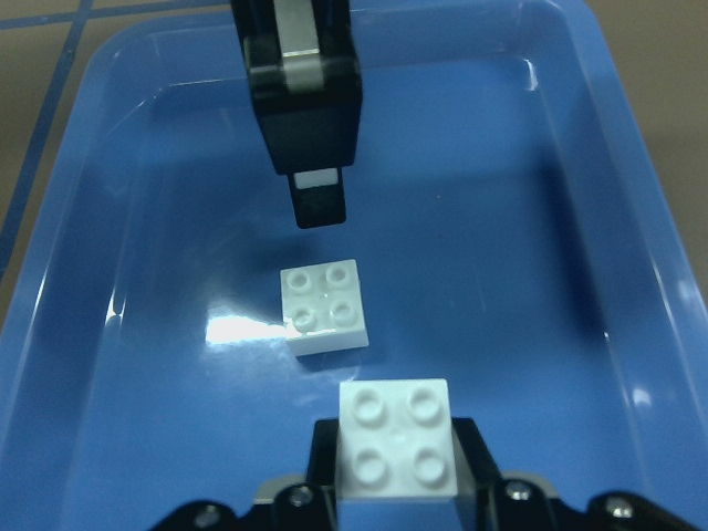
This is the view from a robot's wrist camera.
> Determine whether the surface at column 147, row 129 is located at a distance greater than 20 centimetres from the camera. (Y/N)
Y
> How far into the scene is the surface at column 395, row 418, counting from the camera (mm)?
The depth is 147 millimetres.
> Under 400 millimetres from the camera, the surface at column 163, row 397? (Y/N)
Y
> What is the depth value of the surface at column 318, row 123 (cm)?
It's about 14.8 centimetres away.
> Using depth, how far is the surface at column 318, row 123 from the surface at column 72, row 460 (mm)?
I get 169 millimetres.
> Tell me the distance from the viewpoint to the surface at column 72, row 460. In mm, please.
The surface at column 72, row 460 sits about 206 millimetres away.
